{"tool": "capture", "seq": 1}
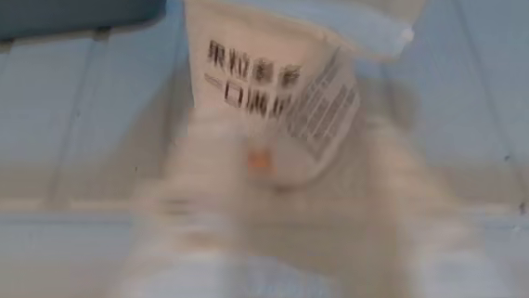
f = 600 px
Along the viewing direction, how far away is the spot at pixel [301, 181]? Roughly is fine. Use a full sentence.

The spot at pixel [301, 181] lies at roughly 17 centimeters from the camera.

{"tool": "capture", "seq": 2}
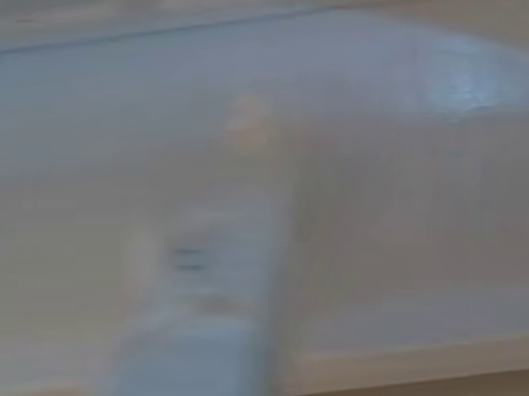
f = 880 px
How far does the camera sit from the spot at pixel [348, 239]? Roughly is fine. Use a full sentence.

From where the picture was taken, the spot at pixel [348, 239] is about 15 centimeters away.

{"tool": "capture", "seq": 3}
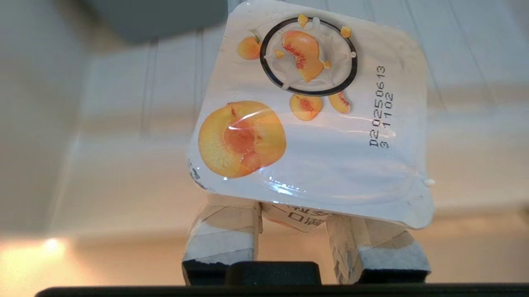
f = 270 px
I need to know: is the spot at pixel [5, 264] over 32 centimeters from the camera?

Nope

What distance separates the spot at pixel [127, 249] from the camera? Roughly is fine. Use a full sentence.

The camera sees the spot at pixel [127, 249] at a depth of 18 centimeters.

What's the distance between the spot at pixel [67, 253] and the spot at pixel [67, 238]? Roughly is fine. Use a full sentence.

Measured in 3D, the distance from the spot at pixel [67, 253] to the spot at pixel [67, 238] is 1 centimeter.

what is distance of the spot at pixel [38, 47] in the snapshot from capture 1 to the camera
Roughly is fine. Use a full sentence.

The distance from the camera to the spot at pixel [38, 47] in the snapshot from capture 1 comes out to 23 centimeters.

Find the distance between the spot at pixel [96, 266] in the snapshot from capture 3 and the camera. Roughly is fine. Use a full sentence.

Measured from the camera, the spot at pixel [96, 266] in the snapshot from capture 3 is 18 centimeters away.

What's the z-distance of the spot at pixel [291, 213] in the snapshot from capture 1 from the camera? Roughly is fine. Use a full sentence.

Looking through the camera, the spot at pixel [291, 213] in the snapshot from capture 1 is about 17 centimeters away.

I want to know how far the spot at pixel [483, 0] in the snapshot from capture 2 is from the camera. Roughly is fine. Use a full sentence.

From the lens, the spot at pixel [483, 0] in the snapshot from capture 2 is about 16 centimeters away.

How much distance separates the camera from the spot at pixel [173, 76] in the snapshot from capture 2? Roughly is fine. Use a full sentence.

The spot at pixel [173, 76] in the snapshot from capture 2 appears at a camera distance of 17 centimeters.

